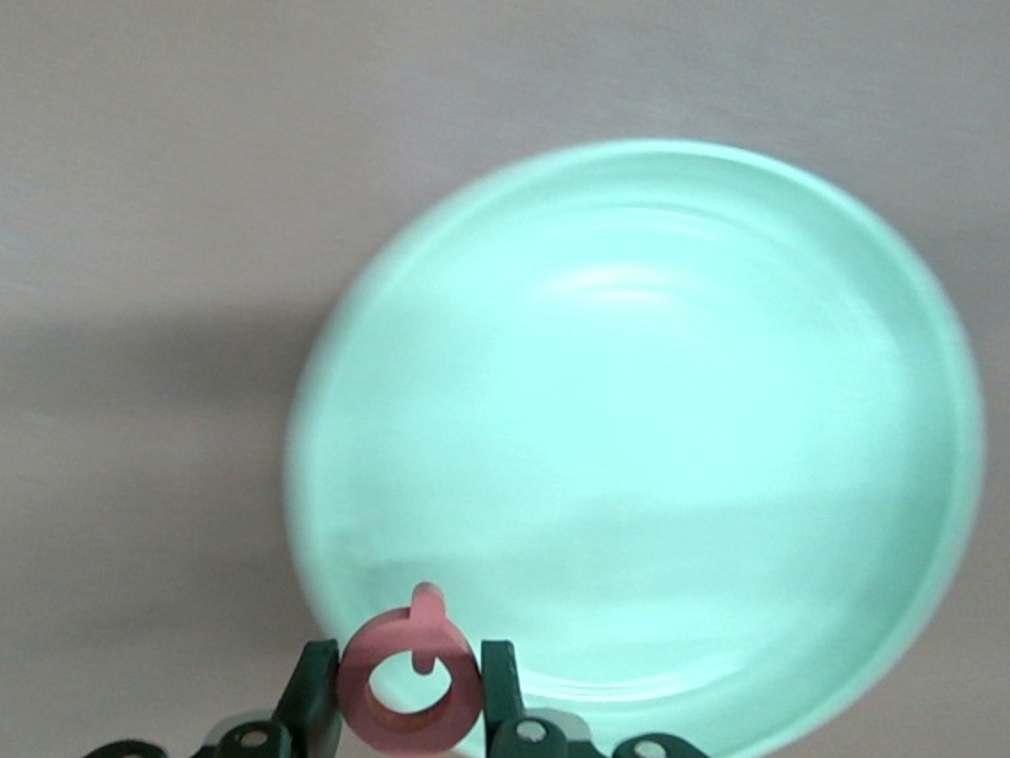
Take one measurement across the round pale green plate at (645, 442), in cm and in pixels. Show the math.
Actual size ~ 20.4 cm
Edges: (337, 312), (959, 562)
Size in pixels = sqrt((959 - 337)**2 + (562 - 312)**2) = 670 px
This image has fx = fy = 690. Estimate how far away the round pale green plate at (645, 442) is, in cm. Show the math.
Distance = focal length * actual size / size in pixels = 690 * 20.4 / 670 = 21.0 cm
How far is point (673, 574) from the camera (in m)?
0.229
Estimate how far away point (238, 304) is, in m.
0.211
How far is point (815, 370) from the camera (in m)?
0.214
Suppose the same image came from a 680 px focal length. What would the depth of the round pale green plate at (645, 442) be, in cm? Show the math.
Distance = focal length * actual size / size in pixels = 680 * 20.4 / 670 = 20.7 cm
